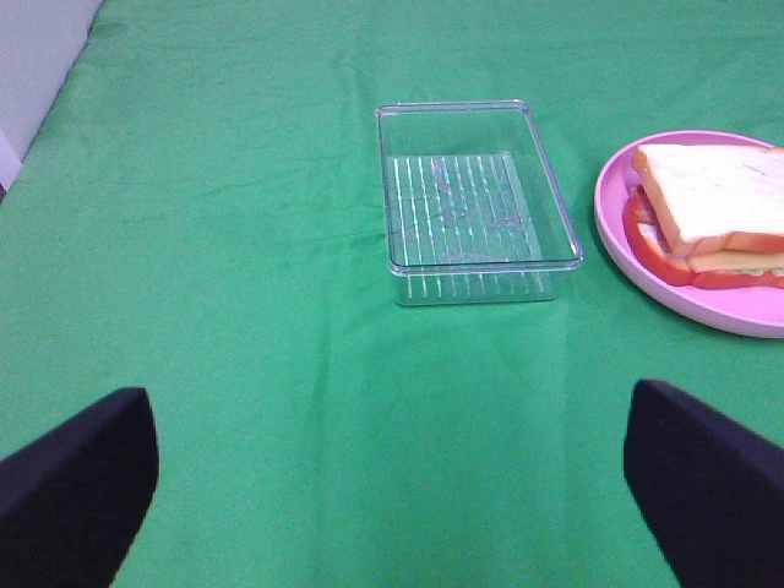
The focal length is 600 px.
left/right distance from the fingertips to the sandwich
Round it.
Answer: right: 0.23 m
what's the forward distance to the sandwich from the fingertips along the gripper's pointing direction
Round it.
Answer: approx. 0.32 m
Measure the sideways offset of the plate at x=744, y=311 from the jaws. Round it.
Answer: right: 0.26 m
